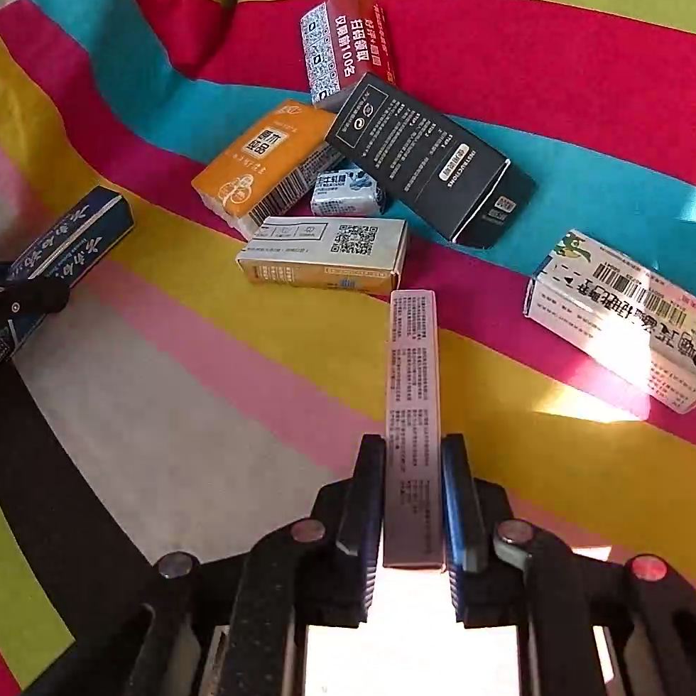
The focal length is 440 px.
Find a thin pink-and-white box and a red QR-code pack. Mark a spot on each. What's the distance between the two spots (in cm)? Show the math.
Thin pink-and-white box: pixel (412, 395), depth ≈ 12.7 cm
Red QR-code pack: pixel (347, 43), depth ≈ 17.7 cm
Offset in the image plane ≈ 16.4 cm
Depth offset = 17.7 - 12.7 = 5.0 cm
Straight-line distance = √(offset in the image plane² + depth offset²) = √(16.4² + 5.0²) = 17.1 cm
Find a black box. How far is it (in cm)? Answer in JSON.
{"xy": [429, 160], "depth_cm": 15.8}
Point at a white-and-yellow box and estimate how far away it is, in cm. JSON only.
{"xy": [326, 253], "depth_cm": 17.1}
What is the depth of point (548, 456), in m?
0.131
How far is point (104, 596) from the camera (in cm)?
9.7
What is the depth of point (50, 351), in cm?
16.0
